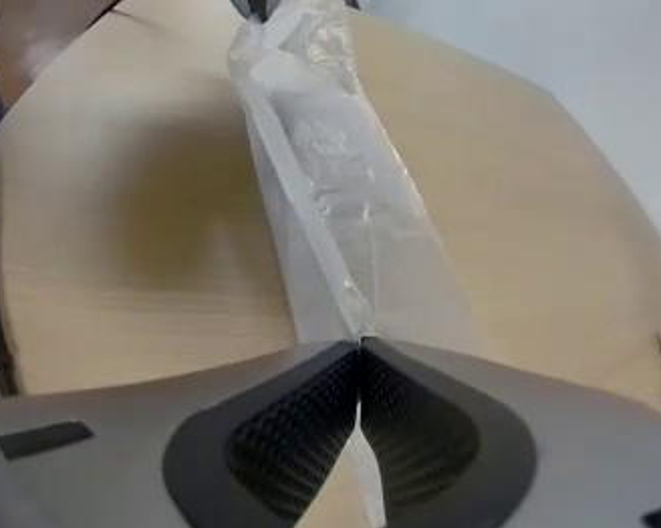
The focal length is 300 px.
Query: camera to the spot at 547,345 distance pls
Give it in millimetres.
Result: 226 millimetres
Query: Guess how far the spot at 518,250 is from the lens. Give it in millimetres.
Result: 271 millimetres
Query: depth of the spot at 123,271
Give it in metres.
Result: 0.159 metres
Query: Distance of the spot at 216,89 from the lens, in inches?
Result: 9.6 inches
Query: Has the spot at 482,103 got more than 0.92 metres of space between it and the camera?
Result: No
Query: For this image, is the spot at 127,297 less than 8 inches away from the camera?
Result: Yes
